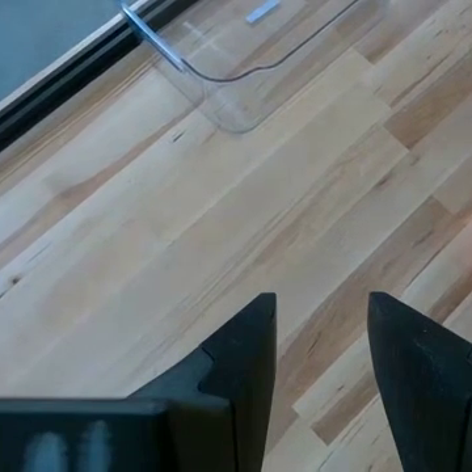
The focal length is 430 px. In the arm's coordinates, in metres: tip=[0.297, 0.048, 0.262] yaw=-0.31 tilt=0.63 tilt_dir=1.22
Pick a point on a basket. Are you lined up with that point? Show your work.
Basket: pixel (220, 53)
Spot straight below the gripper: (293, 348)
Offset right in the image ~ -0.073 m
Offset up in the image ~ 0.296 m
Image right, in the arm's axes = (cos(yaw), sin(yaw)) = (cos(-0.31), sin(-0.31)) = (0.952, -0.305)
Image up, in the arm's axes = (-sin(yaw), cos(yaw)) = (0.305, 0.952)
Move = offset right * image right + offset up * image up = -0.073 * (0.952, -0.305) + 0.296 * (0.305, 0.952) = (0.021, 0.304) m
Goal = tip + move = (0.297, 0.048) + (0.021, 0.304) = (0.318, 0.352) m
Length of the move = sqrt(0.021**2 + 0.304**2) = 0.305 m
Lined up (within 0.02 m)? 0.305 >= 0.02, so no
